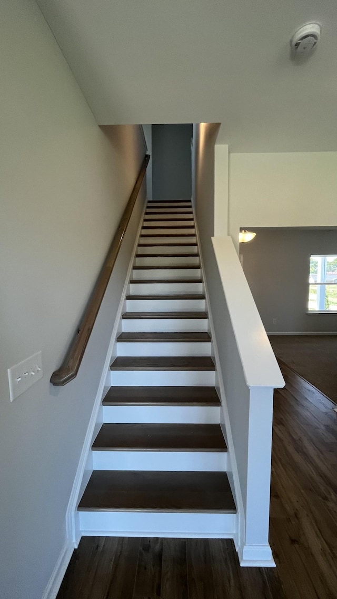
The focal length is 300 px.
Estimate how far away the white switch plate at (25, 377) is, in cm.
106.9
